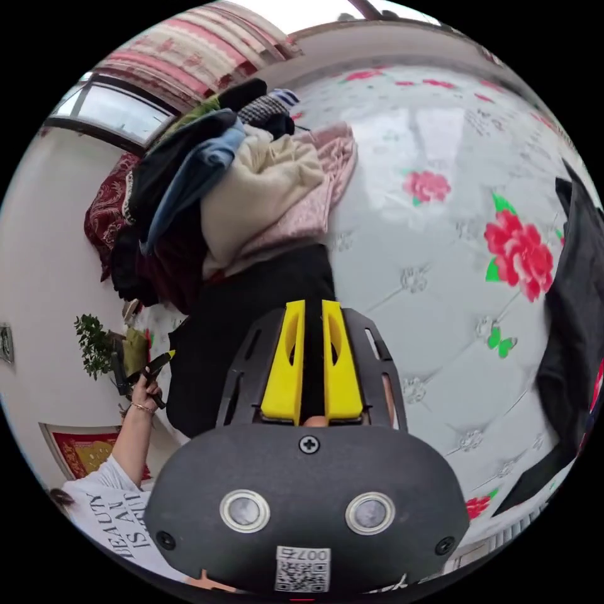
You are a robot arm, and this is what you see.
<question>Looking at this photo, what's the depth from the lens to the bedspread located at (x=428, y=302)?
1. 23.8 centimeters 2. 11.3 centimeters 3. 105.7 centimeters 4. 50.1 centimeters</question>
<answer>1. 23.8 centimeters</answer>
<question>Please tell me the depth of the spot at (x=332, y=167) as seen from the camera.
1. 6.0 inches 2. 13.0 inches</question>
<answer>2. 13.0 inches</answer>
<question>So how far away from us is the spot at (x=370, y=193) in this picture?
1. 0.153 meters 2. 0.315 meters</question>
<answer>2. 0.315 meters</answer>
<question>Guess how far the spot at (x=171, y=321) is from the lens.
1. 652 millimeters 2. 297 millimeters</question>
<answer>1. 652 millimeters</answer>
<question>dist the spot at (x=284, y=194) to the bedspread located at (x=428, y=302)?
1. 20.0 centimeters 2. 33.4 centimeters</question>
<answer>2. 33.4 centimeters</answer>
